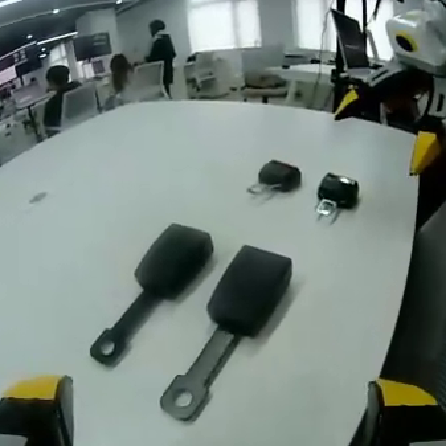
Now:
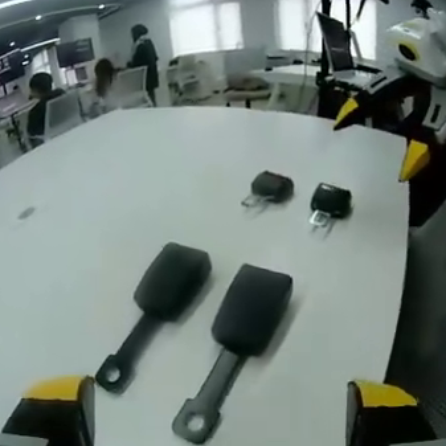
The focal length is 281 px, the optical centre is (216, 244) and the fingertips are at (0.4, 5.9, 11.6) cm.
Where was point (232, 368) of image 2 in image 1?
[225, 347]
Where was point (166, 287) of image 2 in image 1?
[166, 266]
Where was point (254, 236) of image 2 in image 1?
[259, 222]
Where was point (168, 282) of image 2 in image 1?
[169, 261]
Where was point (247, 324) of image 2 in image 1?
[244, 304]
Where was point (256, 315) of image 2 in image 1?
[253, 296]
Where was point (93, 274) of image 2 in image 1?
[98, 254]
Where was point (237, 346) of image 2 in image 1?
[232, 325]
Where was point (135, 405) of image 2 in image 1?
[126, 378]
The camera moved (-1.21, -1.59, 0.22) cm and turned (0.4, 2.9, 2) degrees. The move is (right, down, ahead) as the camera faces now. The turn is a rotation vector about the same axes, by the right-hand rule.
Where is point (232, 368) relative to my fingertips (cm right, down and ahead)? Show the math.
Match in image 1: (225, 347)
Lens distortion: too large to triangulate
Estimated depth ≈ 20.2 cm
Right of the camera ≈ 1.2 cm
Down from the camera ≈ 9.6 cm
Offset = (right, down, depth) − fingertips = (1.2, 9.6, 20.2) − (0.4, 5.9, 11.6) = (0.8, 3.7, 8.6) cm
Between the fingers? no
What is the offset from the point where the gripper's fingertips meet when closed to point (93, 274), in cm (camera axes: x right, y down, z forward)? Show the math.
Match in image 1: (98, 254)
Lens distortion: too large to triangulate
Estimated depth ≈ 29.4 cm
Right of the camera ≈ -13.9 cm
Down from the camera ≈ 3.4 cm
Offset = (right, down, depth) − fingertips = (-13.9, 3.4, 29.4) − (0.4, 5.9, 11.6) = (-14.3, -2.5, 17.8) cm
Between the fingers? no
